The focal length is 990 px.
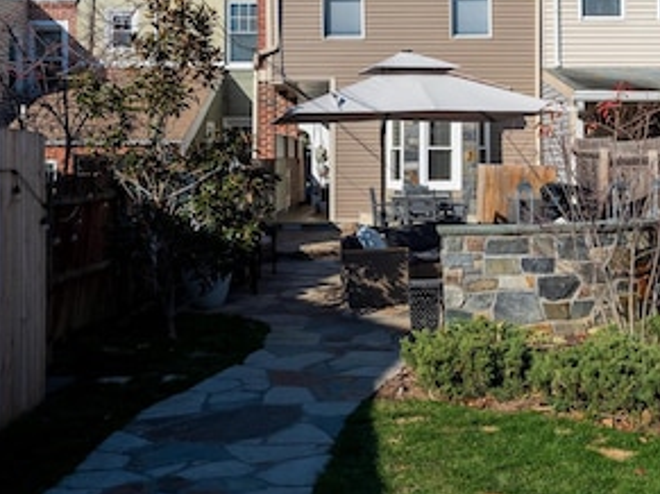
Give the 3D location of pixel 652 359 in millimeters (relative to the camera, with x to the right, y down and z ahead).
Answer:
(2076, 721, 6379)

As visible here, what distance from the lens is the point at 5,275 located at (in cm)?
615

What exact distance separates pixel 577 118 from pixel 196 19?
380 inches

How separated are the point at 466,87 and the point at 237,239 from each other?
3.47 meters

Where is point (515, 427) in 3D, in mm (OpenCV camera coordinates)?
(1132, 1082, 6110)

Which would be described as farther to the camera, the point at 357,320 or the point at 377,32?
the point at 377,32

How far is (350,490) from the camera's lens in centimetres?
511

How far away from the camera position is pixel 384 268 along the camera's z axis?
10133mm

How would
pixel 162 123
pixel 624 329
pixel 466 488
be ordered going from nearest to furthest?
pixel 466 488, pixel 624 329, pixel 162 123

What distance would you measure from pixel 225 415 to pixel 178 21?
422 centimetres

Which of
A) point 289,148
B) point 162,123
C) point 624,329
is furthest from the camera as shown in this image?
point 289,148

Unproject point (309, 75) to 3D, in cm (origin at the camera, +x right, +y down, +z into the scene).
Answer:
(-37, -313, 1803)

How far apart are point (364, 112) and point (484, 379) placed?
4580 mm

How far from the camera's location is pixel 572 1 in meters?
18.0

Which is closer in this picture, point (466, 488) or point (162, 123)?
point (466, 488)

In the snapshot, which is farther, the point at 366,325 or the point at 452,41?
the point at 452,41

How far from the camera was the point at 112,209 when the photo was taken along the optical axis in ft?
32.0

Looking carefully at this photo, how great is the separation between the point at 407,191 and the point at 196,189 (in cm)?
801

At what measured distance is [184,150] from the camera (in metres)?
9.64

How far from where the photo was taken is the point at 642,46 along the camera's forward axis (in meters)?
18.1

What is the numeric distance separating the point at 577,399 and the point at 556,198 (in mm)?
3739

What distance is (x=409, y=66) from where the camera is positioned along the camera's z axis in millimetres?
11638

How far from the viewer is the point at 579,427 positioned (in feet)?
19.9
